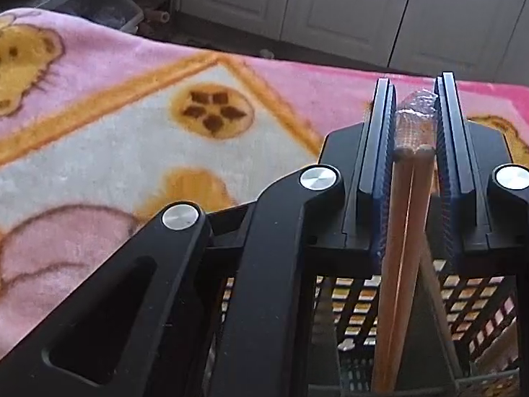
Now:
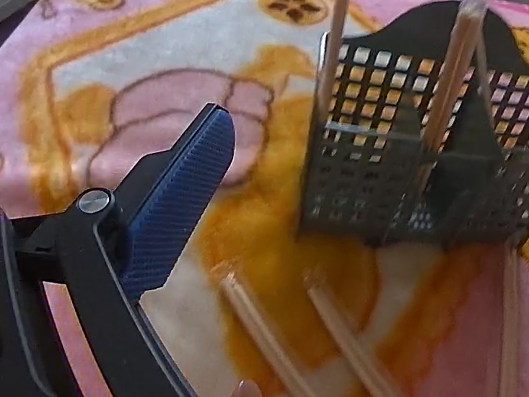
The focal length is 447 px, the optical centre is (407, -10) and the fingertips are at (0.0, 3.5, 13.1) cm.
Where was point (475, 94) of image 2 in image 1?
[418, 288]
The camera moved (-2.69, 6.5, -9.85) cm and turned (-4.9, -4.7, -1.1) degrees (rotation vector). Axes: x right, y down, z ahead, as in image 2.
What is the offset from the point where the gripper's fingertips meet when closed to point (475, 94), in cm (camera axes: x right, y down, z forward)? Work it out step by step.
Match in image 1: (418, 288)
Lens distortion: too large to triangulate
Estimated depth ~ 29.9 cm
Right of the camera ~ 4.7 cm
Down from the camera ~ 7.2 cm
Offset = (right, down, depth) - fingertips = (4.7, 7.2, 29.9) - (0.0, 3.5, 13.1) = (4.7, 3.7, 16.8) cm
Between the fingers? no
